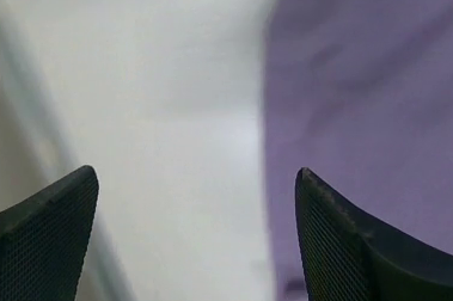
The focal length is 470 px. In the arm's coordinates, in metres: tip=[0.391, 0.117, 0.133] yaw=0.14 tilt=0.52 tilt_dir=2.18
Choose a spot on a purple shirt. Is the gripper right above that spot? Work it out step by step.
Purple shirt: at (439, 71)
Going straight down, the gripper lands at: (255, 68)
Gap right in the picture ≈ 0.091 m
Gap up in the picture ≈ 0.006 m
Picture right, in the arm's axes = (cos(yaw), sin(yaw)) = (cos(0.14), sin(0.14)) = (0.990, 0.140)
Picture up, in the arm's axes = (-sin(yaw), cos(yaw)) = (-0.140, 0.990)
Move = gap right * picture right + gap up * picture up = 0.091 * (0.990, 0.140) + 0.006 * (-0.140, 0.990) = (0.089, 0.019) m
Goal = tip + move = (0.391, 0.117) + (0.089, 0.019) = (0.480, 0.136) m
Distance to move = sqrt(0.089^2 + 0.019^2) = 0.091 m
Lined up (within 0.02 m)? 0.091 >= 0.02, so no
